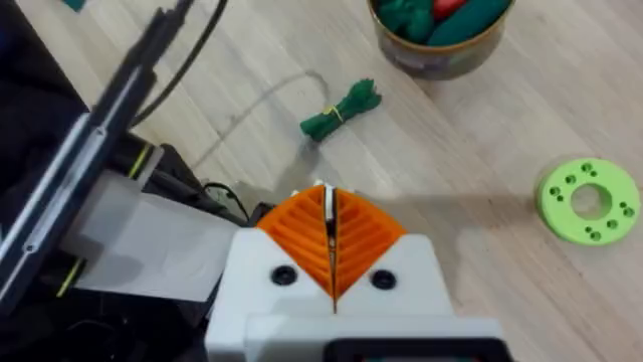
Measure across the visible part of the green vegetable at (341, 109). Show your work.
Physical span ~ 9.7 cm
Opposite edges: (304, 133), (375, 89)
Apparent span = sqrt((375 - 304)**2 + (133 - 89)**2) = 84 px
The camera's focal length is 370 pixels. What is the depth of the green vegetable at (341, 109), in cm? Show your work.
Depth = focal length * physical span / apparent span = 370 * 9.7 / 84 = 42.7 cm
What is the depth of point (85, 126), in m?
0.158
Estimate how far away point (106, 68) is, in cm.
51.7
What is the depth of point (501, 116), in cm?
41.0
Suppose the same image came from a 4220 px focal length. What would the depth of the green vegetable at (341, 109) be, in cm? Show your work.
Depth = focal length * physical span / apparent span = 4220 * 9.7 / 84 = 487.3 cm
